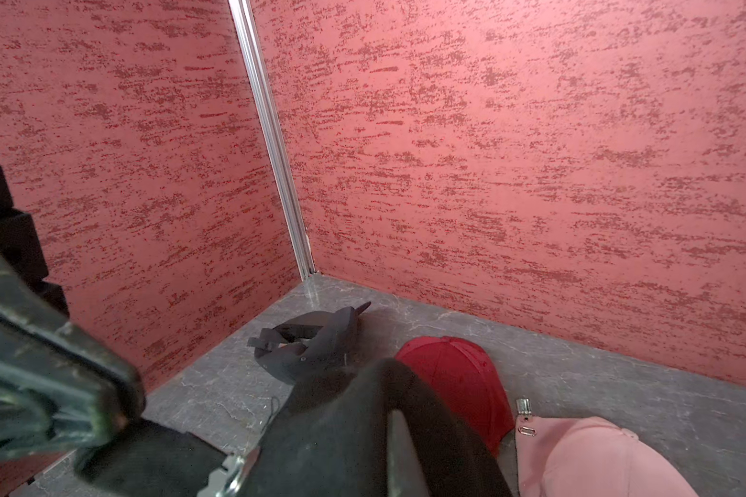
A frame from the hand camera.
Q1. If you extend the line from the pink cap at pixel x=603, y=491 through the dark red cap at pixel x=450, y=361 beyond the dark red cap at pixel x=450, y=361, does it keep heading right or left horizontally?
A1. Left.

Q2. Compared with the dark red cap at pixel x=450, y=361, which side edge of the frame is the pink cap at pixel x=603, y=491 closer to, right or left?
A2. Right.

